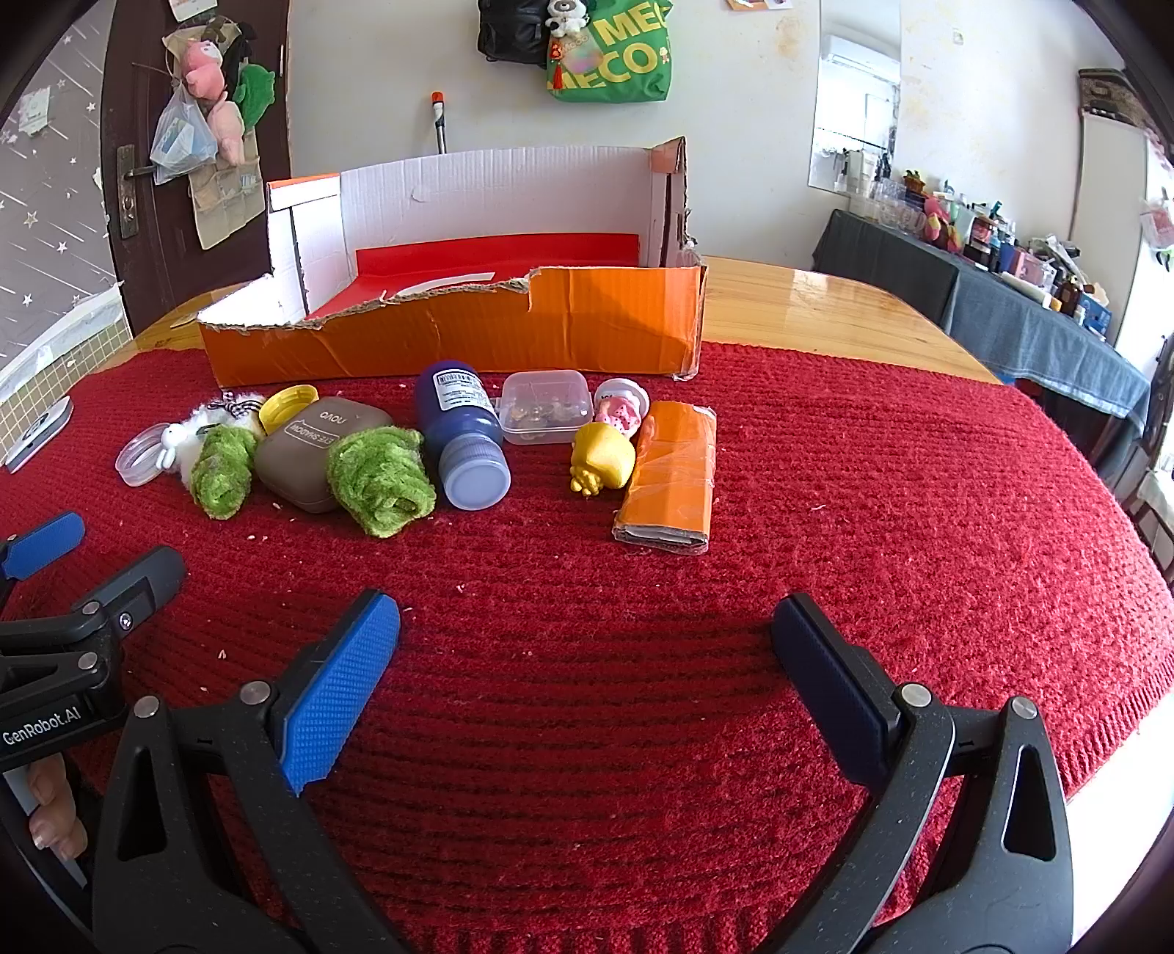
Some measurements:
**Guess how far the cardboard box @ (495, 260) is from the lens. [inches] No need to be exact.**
Around 14 inches.

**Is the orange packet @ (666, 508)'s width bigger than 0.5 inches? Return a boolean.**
True

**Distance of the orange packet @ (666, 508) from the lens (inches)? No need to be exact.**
Around 5 inches.

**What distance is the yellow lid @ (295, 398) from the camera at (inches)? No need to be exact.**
Around 7 inches.

